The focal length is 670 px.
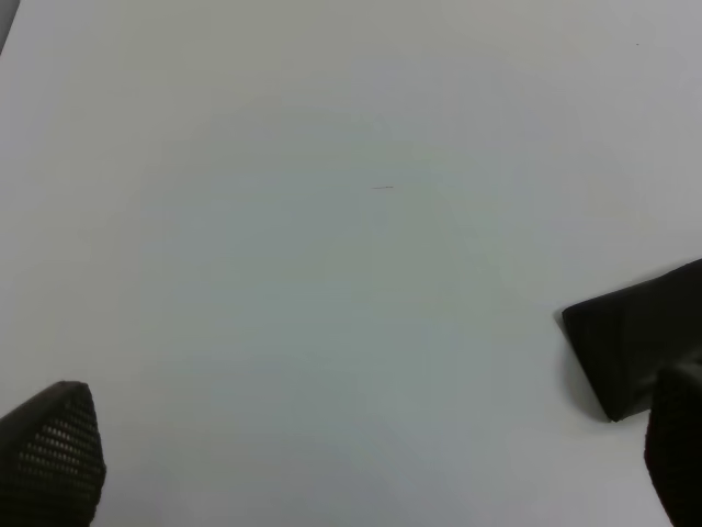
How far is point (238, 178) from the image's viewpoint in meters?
0.456

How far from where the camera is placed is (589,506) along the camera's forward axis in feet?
1.121

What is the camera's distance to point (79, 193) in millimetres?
448

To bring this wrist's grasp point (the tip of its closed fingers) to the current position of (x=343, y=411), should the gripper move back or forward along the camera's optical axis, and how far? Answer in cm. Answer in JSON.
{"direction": "forward", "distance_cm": 24.8}

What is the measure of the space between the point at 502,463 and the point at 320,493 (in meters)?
0.096

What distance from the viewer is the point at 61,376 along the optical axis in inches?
14.88

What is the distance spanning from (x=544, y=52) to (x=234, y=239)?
286 millimetres

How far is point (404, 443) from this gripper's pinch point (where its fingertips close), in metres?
0.249

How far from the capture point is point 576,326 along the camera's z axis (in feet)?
1.263

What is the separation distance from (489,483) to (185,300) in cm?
20.2

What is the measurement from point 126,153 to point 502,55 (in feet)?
0.955

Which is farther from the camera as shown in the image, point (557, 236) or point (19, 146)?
point (19, 146)

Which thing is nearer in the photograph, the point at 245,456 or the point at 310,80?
the point at 245,456

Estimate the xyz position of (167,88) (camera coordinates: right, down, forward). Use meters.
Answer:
(-0.139, -0.131, 0.502)

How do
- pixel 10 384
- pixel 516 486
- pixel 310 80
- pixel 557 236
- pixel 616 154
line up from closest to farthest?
pixel 516 486 → pixel 10 384 → pixel 557 236 → pixel 616 154 → pixel 310 80

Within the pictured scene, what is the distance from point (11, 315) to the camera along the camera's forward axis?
1.307 ft

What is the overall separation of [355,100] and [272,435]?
0.257 metres

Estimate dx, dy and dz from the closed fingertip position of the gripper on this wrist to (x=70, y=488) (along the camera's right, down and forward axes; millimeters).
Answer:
(-49, 8, -12)

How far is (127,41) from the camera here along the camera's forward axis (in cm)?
53.0

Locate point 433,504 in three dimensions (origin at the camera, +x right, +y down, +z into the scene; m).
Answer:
(0.040, 0.121, 0.342)

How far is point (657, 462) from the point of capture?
0.386ft

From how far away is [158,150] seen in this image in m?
0.468

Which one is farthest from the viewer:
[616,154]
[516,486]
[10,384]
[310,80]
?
[310,80]

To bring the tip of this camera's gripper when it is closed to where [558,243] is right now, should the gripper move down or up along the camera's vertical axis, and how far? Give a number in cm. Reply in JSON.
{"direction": "up", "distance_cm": 4.2}

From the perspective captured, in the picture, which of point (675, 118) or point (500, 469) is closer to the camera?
point (500, 469)

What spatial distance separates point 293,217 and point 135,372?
0.449ft

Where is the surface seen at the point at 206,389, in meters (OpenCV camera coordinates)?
(-0.082, 0.069, 0.374)
